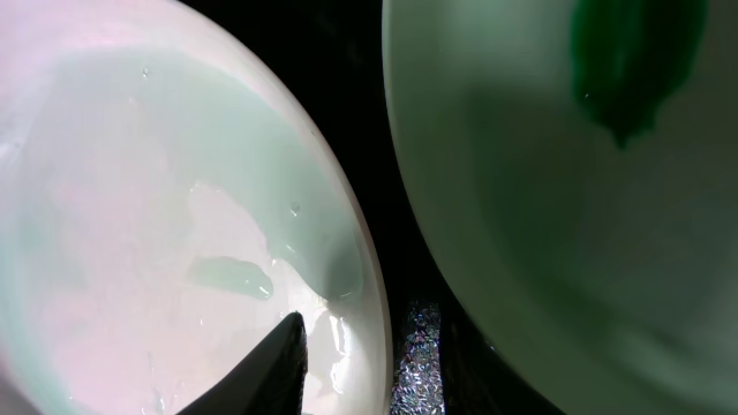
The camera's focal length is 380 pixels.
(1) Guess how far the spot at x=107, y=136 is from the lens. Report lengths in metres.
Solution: 0.121 m
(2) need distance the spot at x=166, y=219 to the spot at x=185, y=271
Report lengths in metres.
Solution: 0.018 m
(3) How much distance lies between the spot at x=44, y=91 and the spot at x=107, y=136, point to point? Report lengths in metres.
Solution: 0.029 m
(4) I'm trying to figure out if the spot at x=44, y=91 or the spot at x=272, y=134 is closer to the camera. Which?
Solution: the spot at x=272, y=134
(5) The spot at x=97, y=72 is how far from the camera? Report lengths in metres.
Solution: 0.116 m
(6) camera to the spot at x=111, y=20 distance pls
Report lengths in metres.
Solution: 0.111 m
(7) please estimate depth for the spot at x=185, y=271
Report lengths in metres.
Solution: 0.121 m
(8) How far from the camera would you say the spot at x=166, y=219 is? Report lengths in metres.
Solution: 0.120 m
